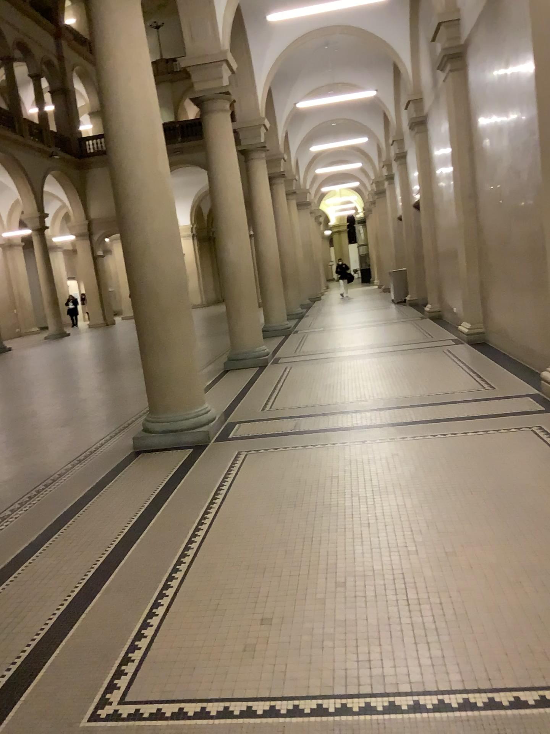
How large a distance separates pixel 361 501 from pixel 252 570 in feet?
3.11

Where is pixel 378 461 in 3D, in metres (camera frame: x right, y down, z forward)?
(0.74, 0.73, 4.35)

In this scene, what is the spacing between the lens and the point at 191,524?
3.63 metres

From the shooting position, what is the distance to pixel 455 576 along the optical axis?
8.89ft

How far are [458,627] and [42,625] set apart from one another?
1.79 meters

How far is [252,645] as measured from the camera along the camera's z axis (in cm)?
239

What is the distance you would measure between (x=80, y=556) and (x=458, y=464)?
2.46 m

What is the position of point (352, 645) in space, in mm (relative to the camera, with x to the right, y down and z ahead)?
(299, 1087, 2318)

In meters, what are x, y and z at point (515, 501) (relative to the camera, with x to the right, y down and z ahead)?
(1.35, 0.80, 3.41)

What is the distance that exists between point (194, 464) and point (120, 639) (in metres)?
2.23

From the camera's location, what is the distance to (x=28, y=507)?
428 cm

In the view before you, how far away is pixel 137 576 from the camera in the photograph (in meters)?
3.07

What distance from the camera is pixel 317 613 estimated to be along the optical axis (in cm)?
256

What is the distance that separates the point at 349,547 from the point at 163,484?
173cm

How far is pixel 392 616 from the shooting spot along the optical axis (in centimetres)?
247

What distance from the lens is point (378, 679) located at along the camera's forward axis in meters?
2.12

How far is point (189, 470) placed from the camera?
463cm
